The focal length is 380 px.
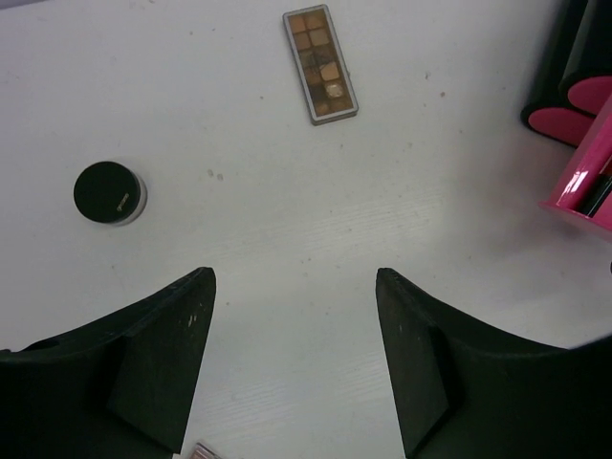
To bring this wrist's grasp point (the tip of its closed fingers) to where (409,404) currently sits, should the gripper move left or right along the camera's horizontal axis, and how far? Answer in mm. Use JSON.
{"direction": "right", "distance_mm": 34}

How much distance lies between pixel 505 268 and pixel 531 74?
22.1 centimetres

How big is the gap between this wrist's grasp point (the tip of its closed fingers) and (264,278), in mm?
238

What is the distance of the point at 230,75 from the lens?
0.405 metres

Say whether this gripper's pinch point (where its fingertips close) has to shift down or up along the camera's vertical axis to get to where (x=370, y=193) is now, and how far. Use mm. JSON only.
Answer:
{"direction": "up", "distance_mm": 60}

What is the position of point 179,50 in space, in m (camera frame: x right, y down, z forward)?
(-0.142, -0.203, 0.407)

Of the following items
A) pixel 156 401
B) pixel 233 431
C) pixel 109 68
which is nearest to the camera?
pixel 156 401

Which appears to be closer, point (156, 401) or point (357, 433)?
point (156, 401)

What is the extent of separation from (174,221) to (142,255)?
0.157ft

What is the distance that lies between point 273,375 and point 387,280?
10.95 inches

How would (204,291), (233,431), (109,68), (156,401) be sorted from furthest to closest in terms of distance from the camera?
(109,68)
(233,431)
(204,291)
(156,401)

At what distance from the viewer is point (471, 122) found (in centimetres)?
40.7

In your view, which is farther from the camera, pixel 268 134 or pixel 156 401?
pixel 268 134

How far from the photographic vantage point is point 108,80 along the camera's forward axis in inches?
15.76

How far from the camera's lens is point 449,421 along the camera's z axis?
0.074m

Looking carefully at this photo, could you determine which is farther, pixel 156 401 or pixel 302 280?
pixel 302 280

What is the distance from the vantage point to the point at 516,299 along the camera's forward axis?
0.386 m

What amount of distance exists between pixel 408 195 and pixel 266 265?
0.167m

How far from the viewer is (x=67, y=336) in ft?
0.268

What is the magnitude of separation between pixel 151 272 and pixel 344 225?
0.669ft

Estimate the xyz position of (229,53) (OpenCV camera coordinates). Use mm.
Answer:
(-87, -200, 408)

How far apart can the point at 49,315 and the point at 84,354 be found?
38.3 centimetres

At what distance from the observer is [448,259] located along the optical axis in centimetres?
38.9

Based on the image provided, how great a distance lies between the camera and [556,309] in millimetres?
386

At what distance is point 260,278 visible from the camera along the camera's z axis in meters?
0.382

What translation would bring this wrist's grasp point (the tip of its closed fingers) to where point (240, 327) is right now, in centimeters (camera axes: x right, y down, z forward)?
(-6.3, 7.7, 22.7)

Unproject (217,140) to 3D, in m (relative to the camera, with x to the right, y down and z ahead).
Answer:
(-0.097, -0.101, 0.397)
